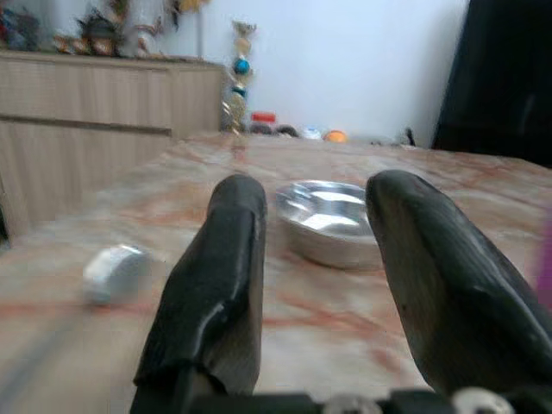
Of point (84, 217) and point (456, 216), which is a longer way from the camera?
Options: point (456, 216) | point (84, 217)
point (84, 217)

What's the depth of point (56, 269) in this frame?
Options: 15.0 centimeters | 4.0 centimeters | 7.8 centimeters | 29.1 centimeters
29.1 centimeters

Does point (13, 147) or point (422, 214) sit farther from the camera?
Options: point (422, 214) | point (13, 147)
point (13, 147)

I want to know how far point (79, 171) is from the camera.
Options: 49.6 centimeters | 99.5 centimeters | 70.2 centimeters
99.5 centimeters

Estimate the camera's range to point (132, 17).
Options: 169.3 centimeters | 260.4 centimeters | 110.1 centimeters
110.1 centimeters

